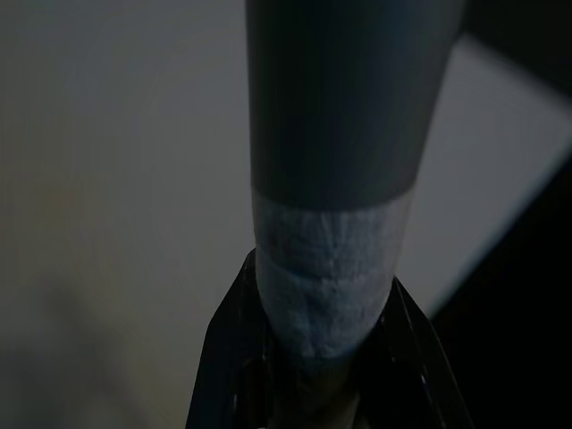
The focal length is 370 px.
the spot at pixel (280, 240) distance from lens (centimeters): 5.6
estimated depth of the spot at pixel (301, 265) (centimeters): 5.5
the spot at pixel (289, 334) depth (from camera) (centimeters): 6.3
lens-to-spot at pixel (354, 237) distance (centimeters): 5.3
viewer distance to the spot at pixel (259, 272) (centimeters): 6.3
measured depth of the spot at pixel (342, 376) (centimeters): 6.8
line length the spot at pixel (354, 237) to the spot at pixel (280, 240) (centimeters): 1.1
